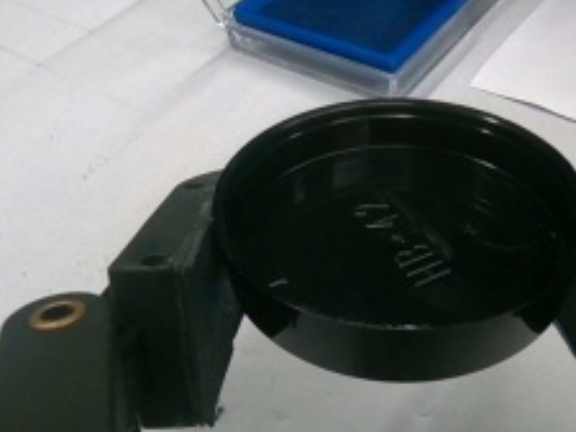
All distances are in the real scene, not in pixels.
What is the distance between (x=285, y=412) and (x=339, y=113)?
7.6 cm

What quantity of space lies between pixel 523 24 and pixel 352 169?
0.154 m

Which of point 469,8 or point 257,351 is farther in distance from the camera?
point 469,8

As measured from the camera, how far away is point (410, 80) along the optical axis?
20.9cm

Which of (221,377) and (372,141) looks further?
(372,141)

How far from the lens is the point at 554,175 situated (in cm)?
9.9

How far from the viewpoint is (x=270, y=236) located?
0.109 meters

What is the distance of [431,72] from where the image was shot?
21.8 centimetres

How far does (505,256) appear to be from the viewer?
0.098 metres

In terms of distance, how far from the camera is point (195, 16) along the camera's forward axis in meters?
0.279

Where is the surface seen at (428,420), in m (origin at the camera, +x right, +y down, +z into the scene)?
(0.035, 0.051, 0.131)

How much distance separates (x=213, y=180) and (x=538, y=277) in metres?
0.063

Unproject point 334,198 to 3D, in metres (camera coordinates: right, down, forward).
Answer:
(0.010, -0.004, 0.118)

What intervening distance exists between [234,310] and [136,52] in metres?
0.198

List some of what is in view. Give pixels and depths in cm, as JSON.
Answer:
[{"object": "black round cap", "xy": [400, 241], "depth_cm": 10.5}]

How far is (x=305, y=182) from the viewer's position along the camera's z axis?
11.9 cm

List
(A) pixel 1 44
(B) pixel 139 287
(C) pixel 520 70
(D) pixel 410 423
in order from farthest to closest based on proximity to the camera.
1. (A) pixel 1 44
2. (C) pixel 520 70
3. (D) pixel 410 423
4. (B) pixel 139 287

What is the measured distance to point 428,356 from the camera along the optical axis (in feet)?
0.250
